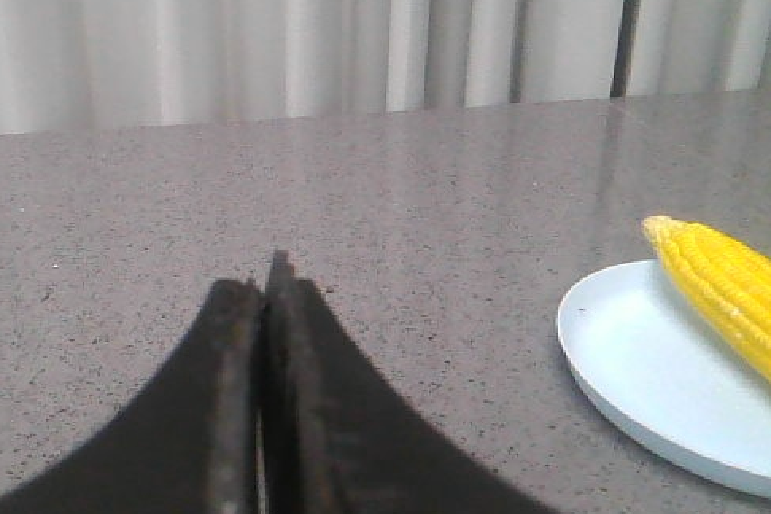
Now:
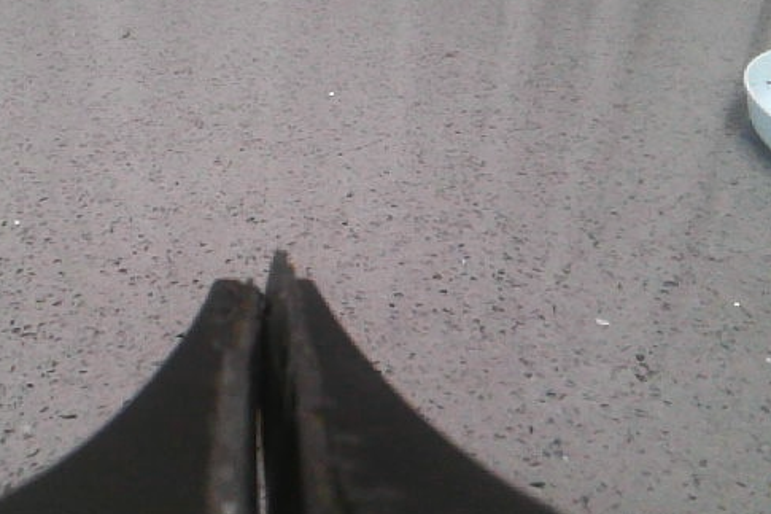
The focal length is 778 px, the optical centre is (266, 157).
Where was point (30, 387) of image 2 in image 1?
out of view
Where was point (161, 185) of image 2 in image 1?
hidden
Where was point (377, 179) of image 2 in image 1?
hidden
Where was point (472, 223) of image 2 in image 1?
hidden
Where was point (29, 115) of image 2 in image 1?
out of view
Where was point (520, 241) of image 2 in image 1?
out of view
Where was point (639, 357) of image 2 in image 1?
out of view
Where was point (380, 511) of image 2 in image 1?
on the gripper
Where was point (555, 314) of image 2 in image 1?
out of view
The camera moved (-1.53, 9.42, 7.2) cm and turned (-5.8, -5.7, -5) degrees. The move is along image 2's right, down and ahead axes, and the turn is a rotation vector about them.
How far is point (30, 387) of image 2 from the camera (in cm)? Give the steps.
Match in image 1: out of view, so can't triangulate
Depth ~ 20.2 cm
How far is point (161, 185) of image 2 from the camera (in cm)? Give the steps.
Match in image 1: hidden, so can't triangulate
Depth ~ 29.4 cm
